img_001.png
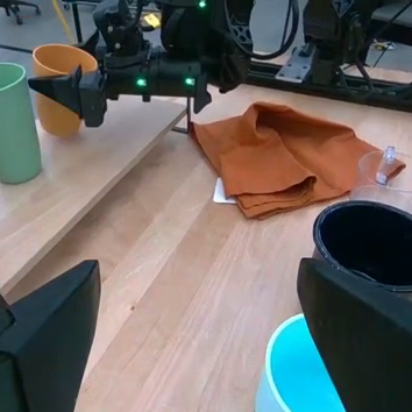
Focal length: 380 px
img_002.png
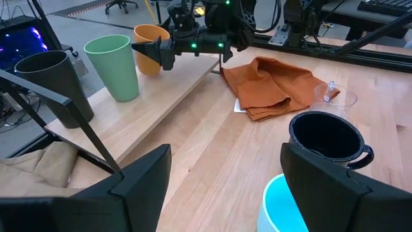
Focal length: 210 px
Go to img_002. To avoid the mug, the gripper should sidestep left.
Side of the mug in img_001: right.
